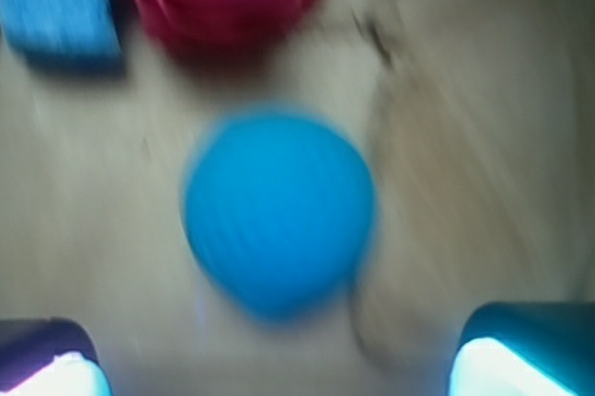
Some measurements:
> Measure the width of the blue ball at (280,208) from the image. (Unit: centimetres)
3.7 centimetres
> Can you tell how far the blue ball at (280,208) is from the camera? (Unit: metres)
0.084 metres
